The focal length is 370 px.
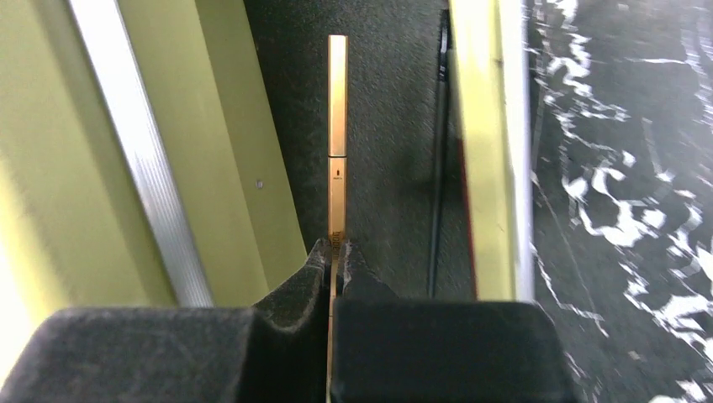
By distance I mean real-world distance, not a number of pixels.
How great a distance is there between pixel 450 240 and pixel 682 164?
111 mm

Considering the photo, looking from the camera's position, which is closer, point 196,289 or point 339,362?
point 339,362

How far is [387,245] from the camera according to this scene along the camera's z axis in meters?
0.226

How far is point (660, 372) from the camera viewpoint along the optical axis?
189 mm

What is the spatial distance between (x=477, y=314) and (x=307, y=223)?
21.5cm

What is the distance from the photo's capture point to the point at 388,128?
7.95 inches

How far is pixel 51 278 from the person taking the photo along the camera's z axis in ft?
0.295

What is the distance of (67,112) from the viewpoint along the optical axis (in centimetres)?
9.6

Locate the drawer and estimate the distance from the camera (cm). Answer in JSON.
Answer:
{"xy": [388, 101], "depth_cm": 19.8}

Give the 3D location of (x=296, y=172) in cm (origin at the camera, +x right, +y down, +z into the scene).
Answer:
(-3.9, -2.1, 23.3)

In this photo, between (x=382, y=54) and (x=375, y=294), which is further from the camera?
(x=382, y=54)

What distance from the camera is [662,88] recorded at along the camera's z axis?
148 millimetres

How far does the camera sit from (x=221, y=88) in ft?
0.522

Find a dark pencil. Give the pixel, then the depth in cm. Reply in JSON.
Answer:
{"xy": [439, 159], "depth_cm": 19.8}

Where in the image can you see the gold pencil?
(337, 118)

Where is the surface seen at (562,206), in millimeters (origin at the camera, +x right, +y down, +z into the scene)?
(104, 1, 183)

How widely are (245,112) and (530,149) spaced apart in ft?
0.473

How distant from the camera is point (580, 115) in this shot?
0.165 meters

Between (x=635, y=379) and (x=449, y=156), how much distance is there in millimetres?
159

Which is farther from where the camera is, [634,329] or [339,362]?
[634,329]
